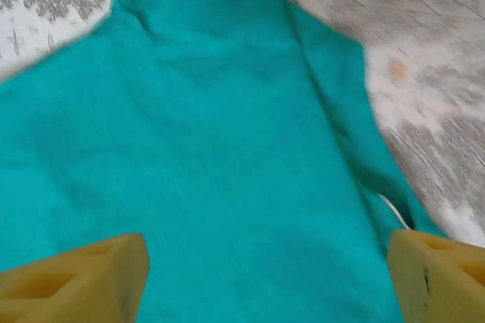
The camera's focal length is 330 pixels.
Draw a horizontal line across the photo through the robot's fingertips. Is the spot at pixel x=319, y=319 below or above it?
below

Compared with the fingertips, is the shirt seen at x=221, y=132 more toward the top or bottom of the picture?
top

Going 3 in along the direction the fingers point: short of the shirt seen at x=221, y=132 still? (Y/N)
Y

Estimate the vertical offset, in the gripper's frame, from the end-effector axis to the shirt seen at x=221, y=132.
1.7 in down

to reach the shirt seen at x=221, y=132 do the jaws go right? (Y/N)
N

